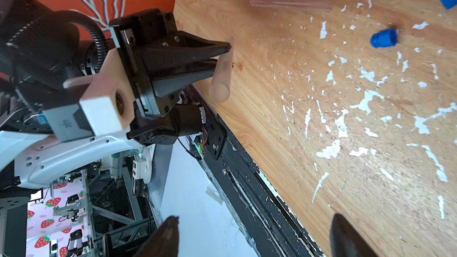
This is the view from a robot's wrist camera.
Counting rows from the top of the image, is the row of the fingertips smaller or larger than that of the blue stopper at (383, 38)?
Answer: Larger
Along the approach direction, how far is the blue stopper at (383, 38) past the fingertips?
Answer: About 16.1 cm
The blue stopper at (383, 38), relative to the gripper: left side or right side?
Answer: Right
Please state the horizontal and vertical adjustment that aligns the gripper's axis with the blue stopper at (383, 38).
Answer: Right 12.2 cm and up 3.3 cm
